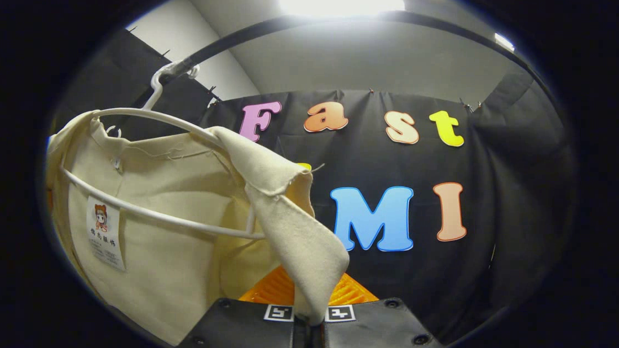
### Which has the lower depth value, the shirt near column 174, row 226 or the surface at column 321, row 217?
The shirt near column 174, row 226

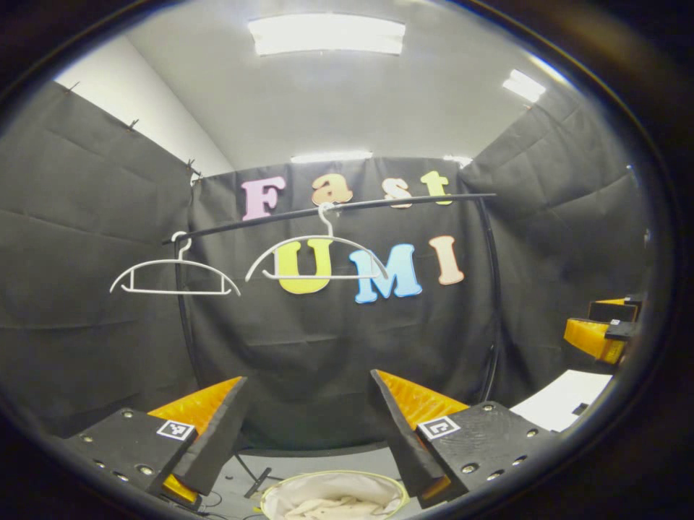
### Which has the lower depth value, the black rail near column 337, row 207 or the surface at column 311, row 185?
The black rail near column 337, row 207

